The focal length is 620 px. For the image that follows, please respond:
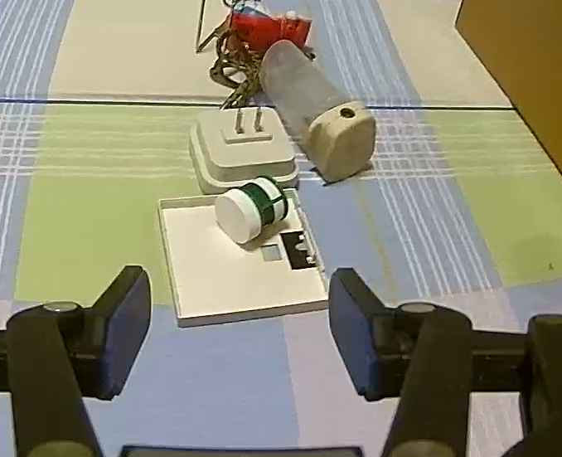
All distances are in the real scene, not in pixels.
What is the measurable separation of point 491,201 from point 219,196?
200 millimetres

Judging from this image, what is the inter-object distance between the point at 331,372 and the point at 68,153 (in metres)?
0.222

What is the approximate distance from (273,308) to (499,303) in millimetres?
144

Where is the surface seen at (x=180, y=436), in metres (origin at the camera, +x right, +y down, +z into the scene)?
(-0.047, 0.103, 0.289)

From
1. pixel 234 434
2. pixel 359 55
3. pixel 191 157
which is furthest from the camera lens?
pixel 359 55

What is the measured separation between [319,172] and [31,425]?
351mm

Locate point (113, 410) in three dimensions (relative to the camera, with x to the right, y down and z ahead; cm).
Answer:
(-8.1, 9.3, 29.1)

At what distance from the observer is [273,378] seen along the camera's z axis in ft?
1.042

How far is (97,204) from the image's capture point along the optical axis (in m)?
0.372

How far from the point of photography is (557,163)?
0.460 meters

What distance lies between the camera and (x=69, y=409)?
0.073 m

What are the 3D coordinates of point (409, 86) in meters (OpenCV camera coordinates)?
(0.108, -0.116, 0.500)

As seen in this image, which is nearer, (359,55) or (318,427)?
(318,427)

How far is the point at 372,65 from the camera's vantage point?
0.511 meters

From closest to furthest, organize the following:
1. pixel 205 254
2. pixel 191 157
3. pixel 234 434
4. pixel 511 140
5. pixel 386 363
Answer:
pixel 386 363
pixel 234 434
pixel 205 254
pixel 191 157
pixel 511 140

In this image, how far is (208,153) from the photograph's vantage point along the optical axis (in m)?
0.381

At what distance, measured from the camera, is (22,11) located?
0.485m

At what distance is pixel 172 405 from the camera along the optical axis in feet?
0.981

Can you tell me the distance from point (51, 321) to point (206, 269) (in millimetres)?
258

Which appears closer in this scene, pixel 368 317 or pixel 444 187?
pixel 368 317

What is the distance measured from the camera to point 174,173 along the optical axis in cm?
40.0

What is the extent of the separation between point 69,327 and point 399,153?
1.230 feet

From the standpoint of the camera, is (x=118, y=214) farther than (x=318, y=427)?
Yes
